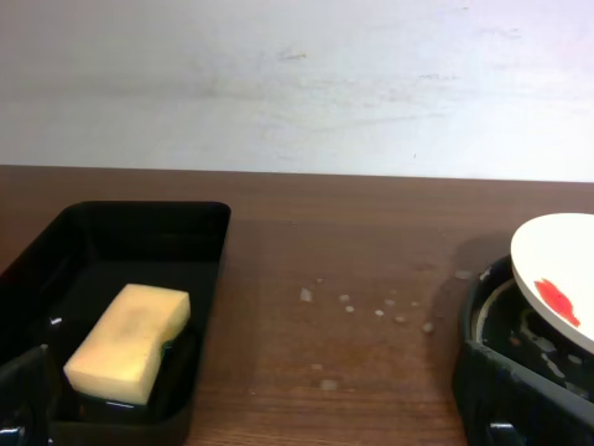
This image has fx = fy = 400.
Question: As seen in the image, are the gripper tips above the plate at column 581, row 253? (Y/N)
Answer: N

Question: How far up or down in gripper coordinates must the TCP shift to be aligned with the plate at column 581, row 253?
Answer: 12.3 cm down

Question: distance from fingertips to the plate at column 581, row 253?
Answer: 42.6 cm

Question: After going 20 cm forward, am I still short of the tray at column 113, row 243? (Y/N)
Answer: Y

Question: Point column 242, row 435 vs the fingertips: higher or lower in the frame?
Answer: lower

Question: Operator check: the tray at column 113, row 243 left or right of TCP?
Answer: left

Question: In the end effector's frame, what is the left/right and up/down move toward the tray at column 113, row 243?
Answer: 16.3 cm left; 14.4 cm down

